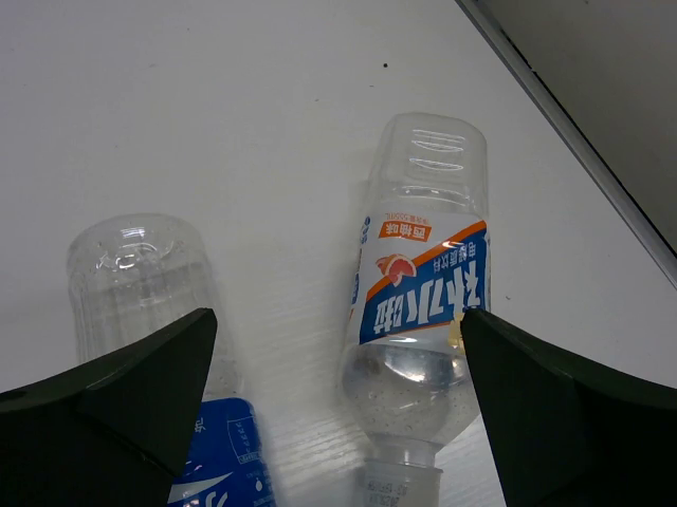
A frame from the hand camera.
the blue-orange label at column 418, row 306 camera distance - 17.2 centimeters.
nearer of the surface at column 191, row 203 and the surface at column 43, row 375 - The surface at column 43, row 375.
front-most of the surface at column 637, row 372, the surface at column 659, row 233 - The surface at column 637, row 372.
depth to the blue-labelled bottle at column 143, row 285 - 23.6 centimeters.
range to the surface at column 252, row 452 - 16.0 centimeters.
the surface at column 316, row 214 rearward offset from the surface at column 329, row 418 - 5.9 centimeters.
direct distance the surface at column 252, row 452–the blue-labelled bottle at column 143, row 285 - 12.5 centimeters.
